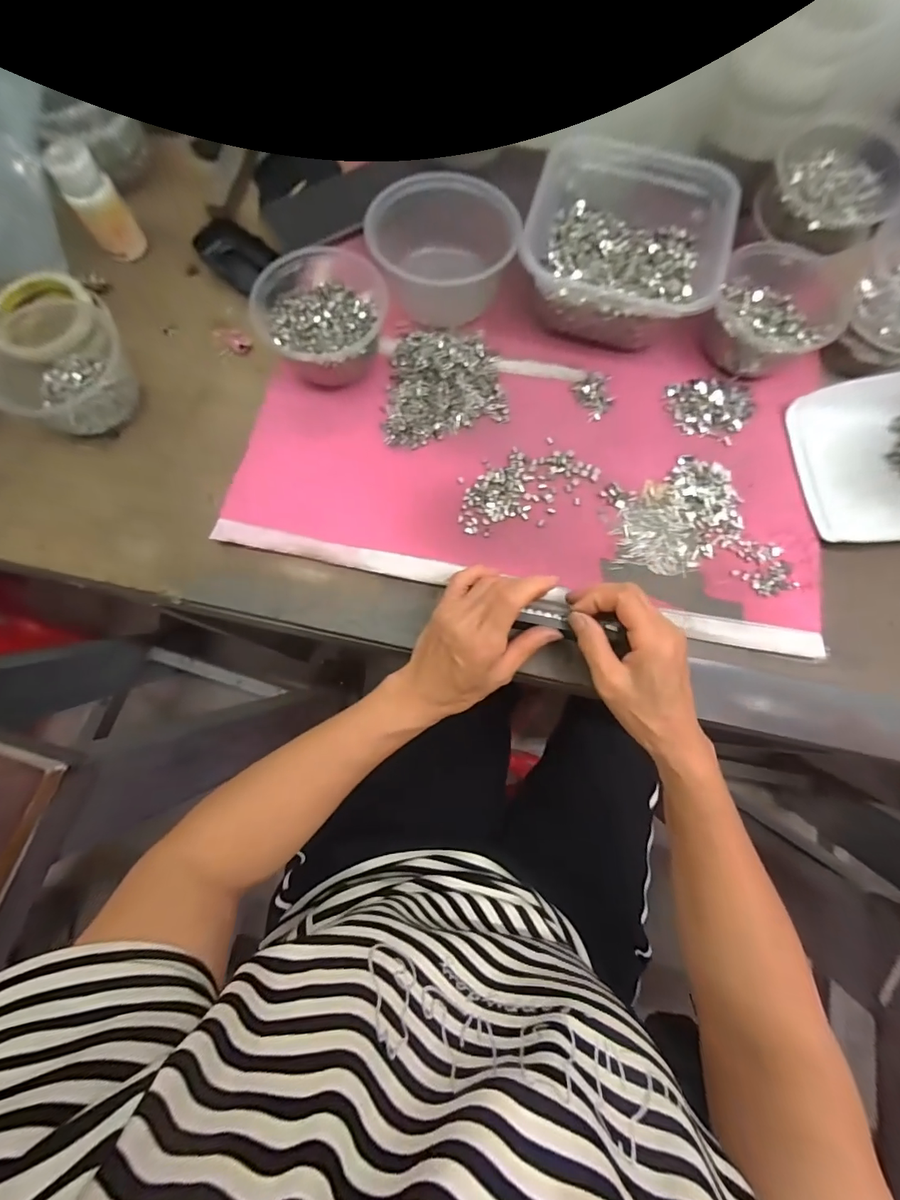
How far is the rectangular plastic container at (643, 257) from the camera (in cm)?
42.6
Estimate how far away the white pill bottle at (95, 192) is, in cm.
44.9
